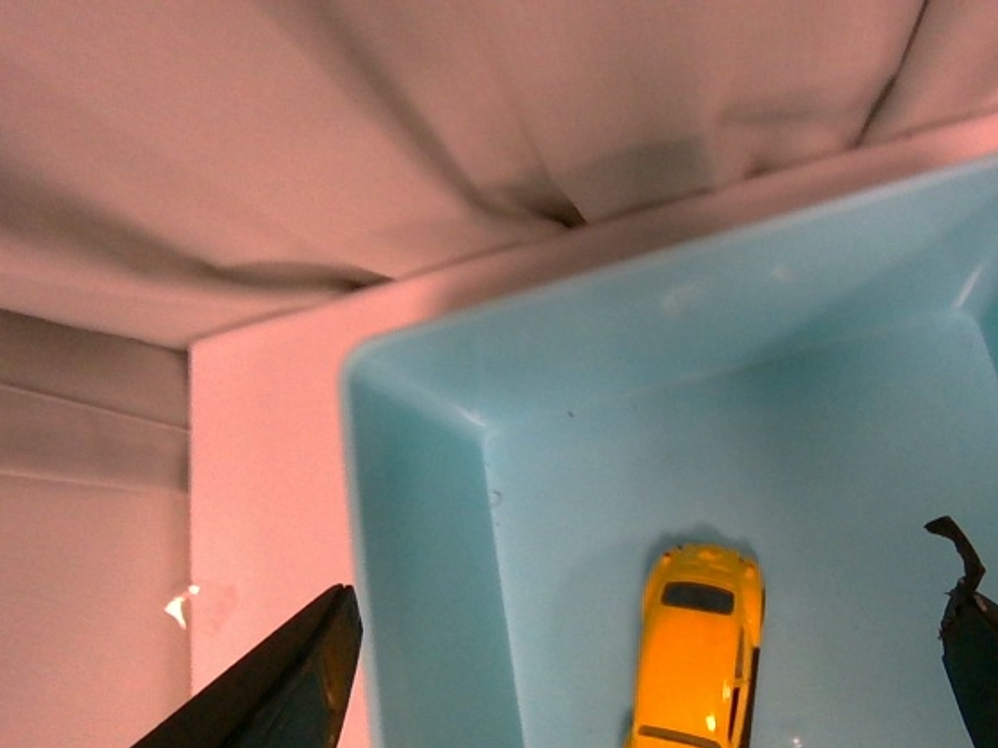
1. You're trying to reach the turquoise bin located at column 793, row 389. Move left or right?
right
2. Along the direction of approach, how far does the turquoise bin lie ahead of the tips?
approximately 18.6 cm
